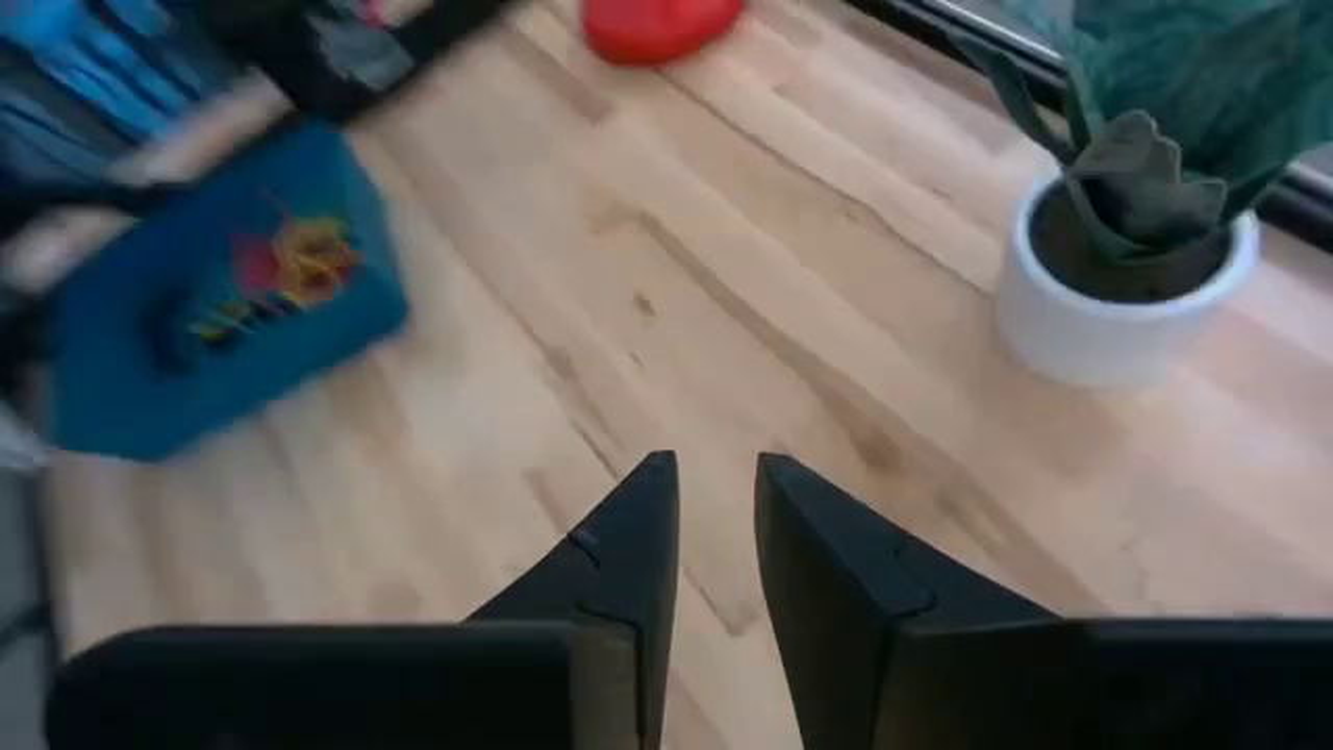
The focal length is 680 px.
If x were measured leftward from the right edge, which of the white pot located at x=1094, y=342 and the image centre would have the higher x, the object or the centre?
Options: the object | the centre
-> the centre
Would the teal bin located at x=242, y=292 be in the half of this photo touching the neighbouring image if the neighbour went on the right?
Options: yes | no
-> no
